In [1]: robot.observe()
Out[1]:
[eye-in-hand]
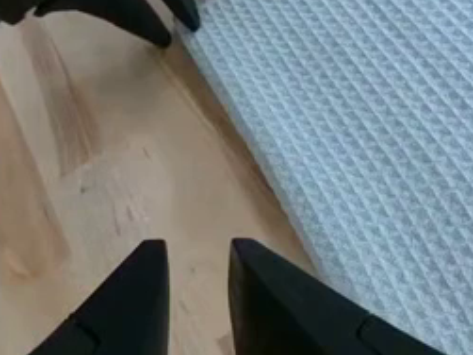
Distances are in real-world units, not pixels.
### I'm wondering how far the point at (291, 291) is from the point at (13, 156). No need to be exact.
approx 31 centimetres

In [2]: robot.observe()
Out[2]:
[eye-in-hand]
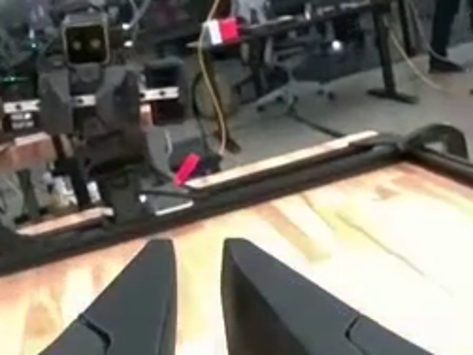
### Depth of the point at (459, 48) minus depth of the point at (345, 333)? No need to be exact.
506 centimetres more distance.

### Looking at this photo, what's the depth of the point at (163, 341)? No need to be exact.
The point at (163, 341) sits about 7 centimetres away.

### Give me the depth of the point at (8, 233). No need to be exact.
The camera is 73 centimetres from the point at (8, 233).

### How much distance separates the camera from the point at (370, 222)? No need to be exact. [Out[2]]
That's 67 centimetres.

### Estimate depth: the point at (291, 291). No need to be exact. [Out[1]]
Estimated at 8 centimetres.

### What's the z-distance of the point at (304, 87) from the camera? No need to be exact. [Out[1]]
Approximately 31 centimetres.

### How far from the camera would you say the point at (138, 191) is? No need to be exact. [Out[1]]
It's about 31 centimetres away.

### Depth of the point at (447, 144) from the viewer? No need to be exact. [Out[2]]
Estimated at 81 centimetres.

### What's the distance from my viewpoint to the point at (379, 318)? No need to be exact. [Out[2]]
About 49 centimetres.

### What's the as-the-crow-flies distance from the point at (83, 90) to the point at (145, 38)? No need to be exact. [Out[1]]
They're about 5 centimetres apart.

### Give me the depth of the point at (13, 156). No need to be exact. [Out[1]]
Its depth is about 36 centimetres.

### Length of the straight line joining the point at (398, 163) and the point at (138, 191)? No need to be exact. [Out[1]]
Estimated: 13 centimetres.

